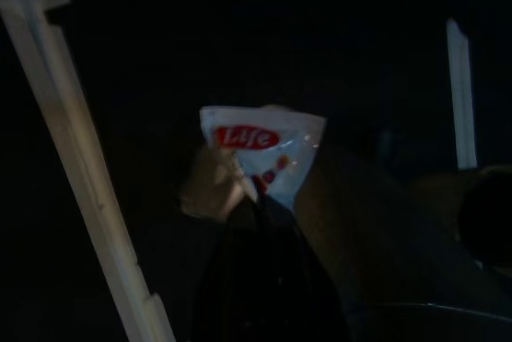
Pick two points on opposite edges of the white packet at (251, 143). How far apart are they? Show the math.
Physical span ≈ 3.8 cm
Opposite edges: (201, 126), (310, 165)
Span in the image = √((310 − 201)² + (165 − 126)²) = 116 px
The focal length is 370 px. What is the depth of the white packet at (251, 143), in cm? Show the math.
Distance = focal length × physical span / span in the image = 370 × 3.8 / 116 = 12.1 cm
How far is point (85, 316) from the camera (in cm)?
54.0
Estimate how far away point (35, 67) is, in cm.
48.3
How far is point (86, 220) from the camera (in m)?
0.517
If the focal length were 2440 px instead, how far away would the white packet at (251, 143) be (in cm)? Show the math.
Distance = focal length × physical span / span in the image = 2440 × 3.8 / 116 = 79.9 cm
